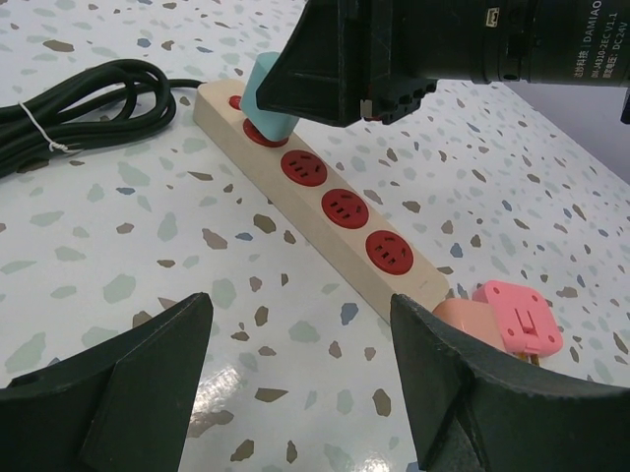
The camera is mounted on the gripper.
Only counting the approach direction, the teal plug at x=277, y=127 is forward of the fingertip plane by 16 centimeters.
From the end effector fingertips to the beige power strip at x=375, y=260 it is 12 centimeters.
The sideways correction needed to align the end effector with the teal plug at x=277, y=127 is 2 centimeters left.
